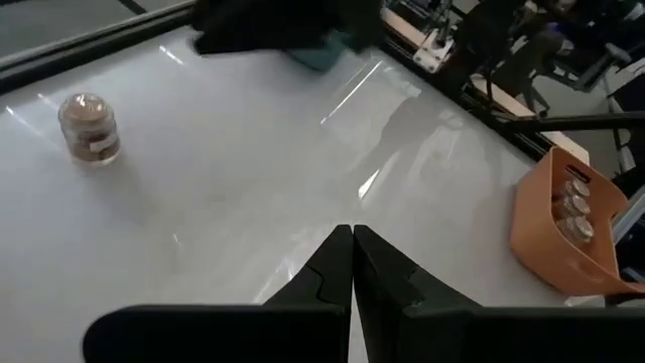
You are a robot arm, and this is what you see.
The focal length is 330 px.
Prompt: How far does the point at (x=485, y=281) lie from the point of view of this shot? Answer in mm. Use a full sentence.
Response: From the lens, the point at (x=485, y=281) is about 401 mm away.

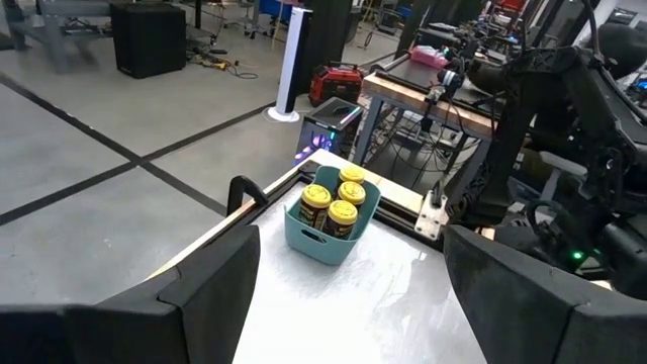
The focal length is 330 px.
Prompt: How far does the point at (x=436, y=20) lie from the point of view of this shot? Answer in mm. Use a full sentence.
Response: From the lens, the point at (x=436, y=20) is about 3058 mm away.

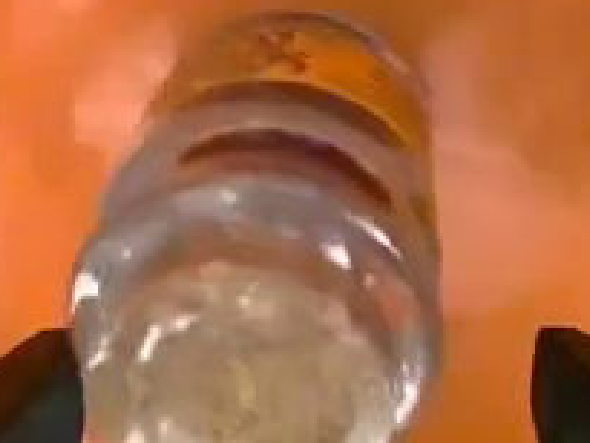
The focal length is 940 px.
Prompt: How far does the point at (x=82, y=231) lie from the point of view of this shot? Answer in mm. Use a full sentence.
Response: From the lens, the point at (x=82, y=231) is about 155 mm away.

